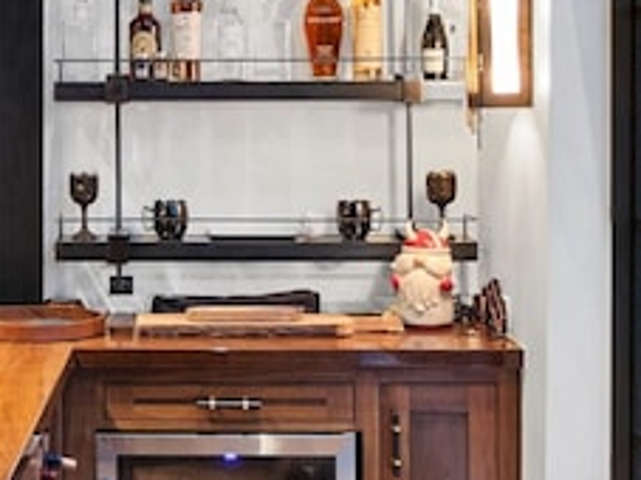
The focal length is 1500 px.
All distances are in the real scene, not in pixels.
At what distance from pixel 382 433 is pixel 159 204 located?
91 cm

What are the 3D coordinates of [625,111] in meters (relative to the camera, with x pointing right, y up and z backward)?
(0.66, 0.28, -3.39)

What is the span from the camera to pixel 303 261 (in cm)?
420

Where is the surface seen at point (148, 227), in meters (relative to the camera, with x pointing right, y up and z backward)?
(-0.48, 0.04, -4.19)

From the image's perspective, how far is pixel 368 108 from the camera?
13.9ft

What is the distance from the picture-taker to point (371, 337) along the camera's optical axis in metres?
3.72

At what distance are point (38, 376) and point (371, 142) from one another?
1561mm

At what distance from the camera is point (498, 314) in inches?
151

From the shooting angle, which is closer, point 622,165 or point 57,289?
point 622,165

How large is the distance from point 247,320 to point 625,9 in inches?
46.4

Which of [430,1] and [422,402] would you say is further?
[430,1]

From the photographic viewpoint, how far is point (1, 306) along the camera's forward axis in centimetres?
411

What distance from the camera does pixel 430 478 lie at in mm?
3618

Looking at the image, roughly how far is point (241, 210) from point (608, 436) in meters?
1.28

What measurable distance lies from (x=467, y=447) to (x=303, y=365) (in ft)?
1.43

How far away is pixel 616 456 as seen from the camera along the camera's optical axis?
3.45 metres

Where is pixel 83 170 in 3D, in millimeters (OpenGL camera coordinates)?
(-671, 196, -4197)

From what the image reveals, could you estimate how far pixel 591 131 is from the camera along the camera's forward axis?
344cm

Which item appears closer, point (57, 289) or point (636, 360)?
point (636, 360)

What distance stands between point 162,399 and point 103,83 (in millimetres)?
978

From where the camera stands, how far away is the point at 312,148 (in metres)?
4.25
